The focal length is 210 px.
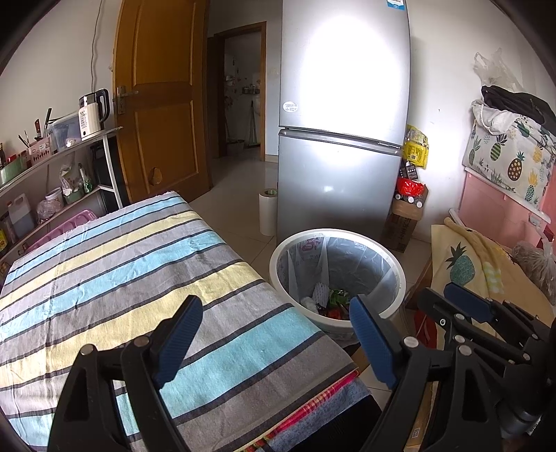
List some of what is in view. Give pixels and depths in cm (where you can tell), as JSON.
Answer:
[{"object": "striped tablecloth", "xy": [121, 278], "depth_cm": 25.6}, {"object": "kettle", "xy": [92, 114]}, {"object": "silver fridge", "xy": [344, 139], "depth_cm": 67.3}, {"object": "paper roll", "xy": [267, 212], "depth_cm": 116.1}, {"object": "white-rimmed trash bin", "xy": [396, 264], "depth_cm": 34.9}]

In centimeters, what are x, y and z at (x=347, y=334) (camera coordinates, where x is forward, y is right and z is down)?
(25.7, 9.8, 12.8)

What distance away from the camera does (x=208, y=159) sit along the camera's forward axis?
5.606 feet

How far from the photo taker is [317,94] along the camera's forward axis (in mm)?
622

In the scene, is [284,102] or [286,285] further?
[284,102]

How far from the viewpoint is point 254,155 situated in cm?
294.0

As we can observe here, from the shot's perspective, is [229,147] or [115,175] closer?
[115,175]

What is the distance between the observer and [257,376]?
164 mm

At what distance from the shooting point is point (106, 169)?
95.4cm

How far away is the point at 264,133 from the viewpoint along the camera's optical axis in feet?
8.137

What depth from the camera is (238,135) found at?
3287 millimetres

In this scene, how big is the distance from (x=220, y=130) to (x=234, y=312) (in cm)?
310.5

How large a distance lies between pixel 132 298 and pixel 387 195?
31.77 inches

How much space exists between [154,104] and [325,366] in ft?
5.012

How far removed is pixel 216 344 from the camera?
190 millimetres

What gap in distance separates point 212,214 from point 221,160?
159.5 centimetres

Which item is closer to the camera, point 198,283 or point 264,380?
point 264,380

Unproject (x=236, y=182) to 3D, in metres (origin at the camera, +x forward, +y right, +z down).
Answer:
(2.003, -0.369, -0.547)
